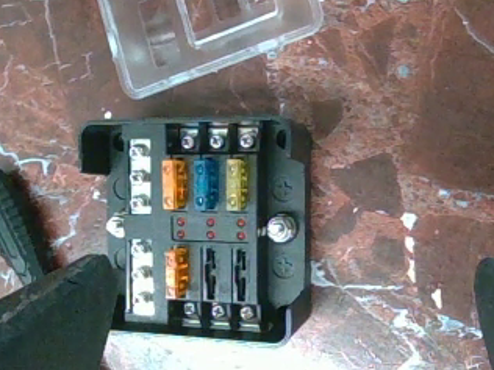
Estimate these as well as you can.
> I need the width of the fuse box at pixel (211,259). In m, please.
0.081 m.
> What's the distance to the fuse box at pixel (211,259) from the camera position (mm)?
238 mm.
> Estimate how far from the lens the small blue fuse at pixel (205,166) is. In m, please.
0.230 m.
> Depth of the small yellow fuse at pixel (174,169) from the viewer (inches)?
9.1 in.
